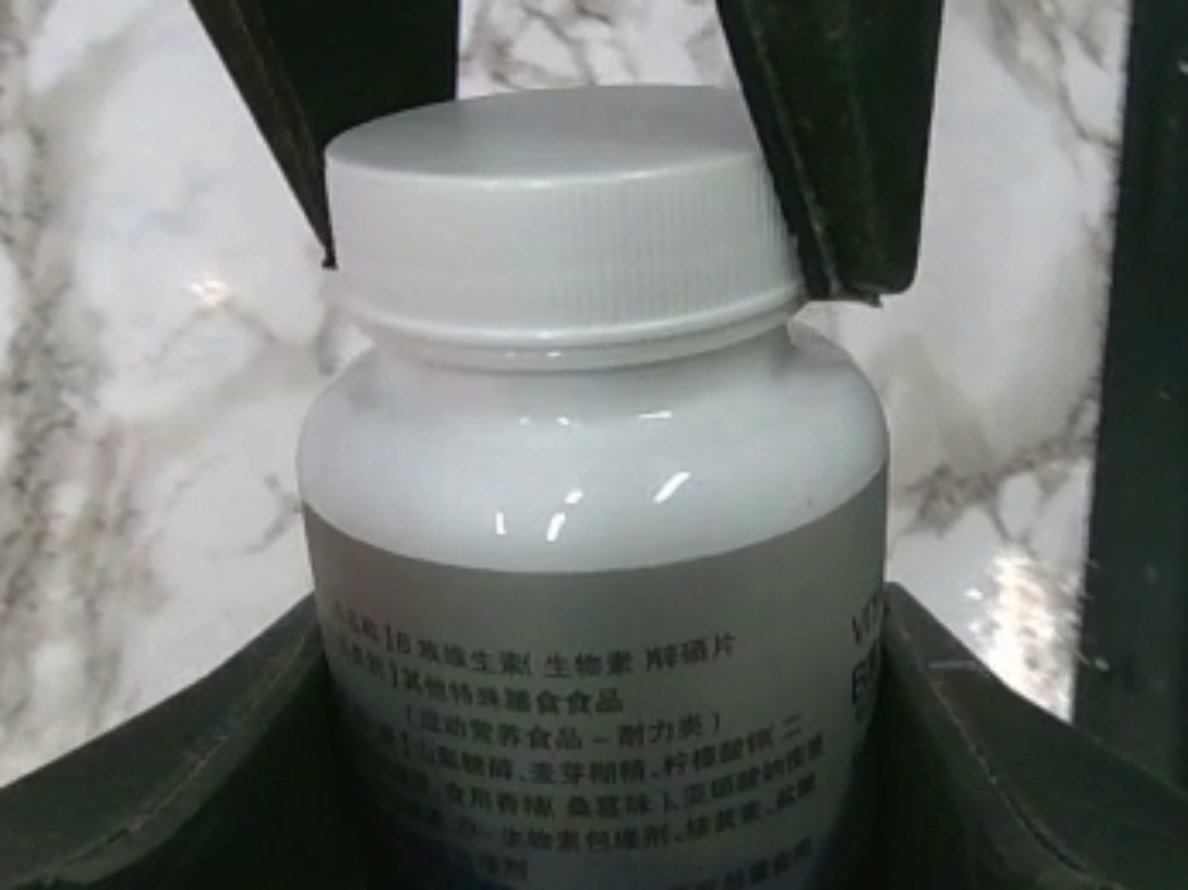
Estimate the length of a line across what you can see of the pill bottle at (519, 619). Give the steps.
True size ≈ 4.5 cm
Endpoints: (323, 619), (878, 619)
Size in the image = 878 - 323 = 555 px
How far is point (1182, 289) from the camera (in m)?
0.360
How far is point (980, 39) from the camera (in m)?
0.389
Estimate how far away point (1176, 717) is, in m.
0.317
